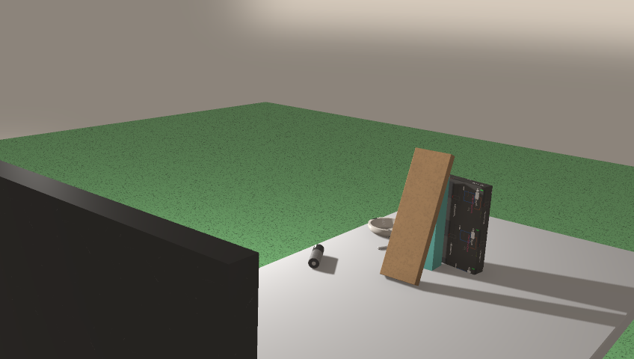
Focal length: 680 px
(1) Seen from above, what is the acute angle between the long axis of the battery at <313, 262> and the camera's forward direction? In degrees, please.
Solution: ~7 deg
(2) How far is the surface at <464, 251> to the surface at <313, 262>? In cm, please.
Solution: ~27.2cm
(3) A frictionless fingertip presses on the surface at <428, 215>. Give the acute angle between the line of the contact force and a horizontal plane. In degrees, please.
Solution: ~24 deg
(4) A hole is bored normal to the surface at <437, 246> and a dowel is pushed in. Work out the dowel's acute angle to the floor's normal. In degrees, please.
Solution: ~90 deg
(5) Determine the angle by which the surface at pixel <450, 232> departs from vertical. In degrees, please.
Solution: ~0 deg
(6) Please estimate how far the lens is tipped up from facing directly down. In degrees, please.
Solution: ~75 deg
